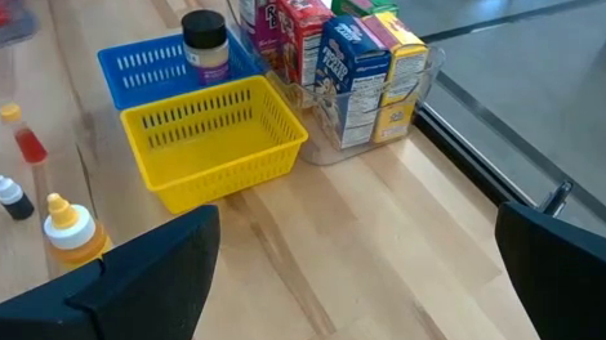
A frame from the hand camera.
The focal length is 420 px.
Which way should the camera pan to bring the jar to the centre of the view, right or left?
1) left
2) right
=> 1
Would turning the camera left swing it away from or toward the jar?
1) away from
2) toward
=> 2
